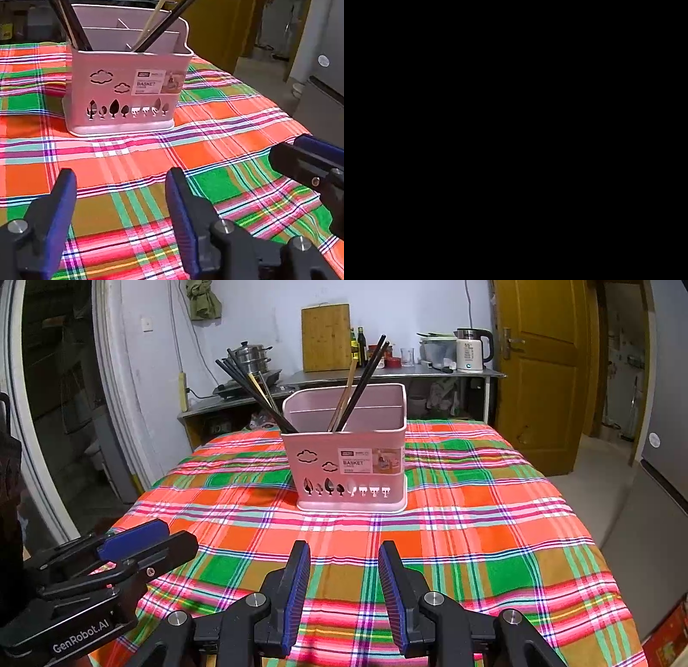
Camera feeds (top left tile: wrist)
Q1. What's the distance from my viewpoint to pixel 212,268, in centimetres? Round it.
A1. ~7 centimetres

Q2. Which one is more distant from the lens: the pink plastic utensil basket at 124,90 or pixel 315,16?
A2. Pixel 315,16

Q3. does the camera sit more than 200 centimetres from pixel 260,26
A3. Yes

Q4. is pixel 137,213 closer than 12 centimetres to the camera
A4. No

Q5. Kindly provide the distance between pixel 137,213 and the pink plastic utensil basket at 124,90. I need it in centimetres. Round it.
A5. ~14 centimetres

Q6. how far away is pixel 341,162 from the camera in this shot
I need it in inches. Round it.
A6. ~6 inches

